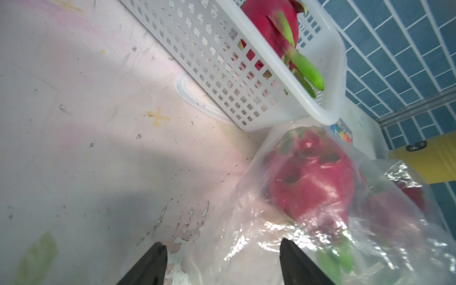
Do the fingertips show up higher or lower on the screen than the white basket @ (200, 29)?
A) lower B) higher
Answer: A) lower
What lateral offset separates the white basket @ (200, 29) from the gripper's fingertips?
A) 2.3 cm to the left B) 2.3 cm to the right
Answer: A) 2.3 cm to the left
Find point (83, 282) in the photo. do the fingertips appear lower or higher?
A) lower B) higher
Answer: B) higher
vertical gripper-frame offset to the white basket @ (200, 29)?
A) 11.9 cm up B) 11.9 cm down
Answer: A) 11.9 cm up
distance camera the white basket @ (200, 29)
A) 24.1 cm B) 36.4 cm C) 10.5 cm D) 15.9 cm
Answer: D) 15.9 cm
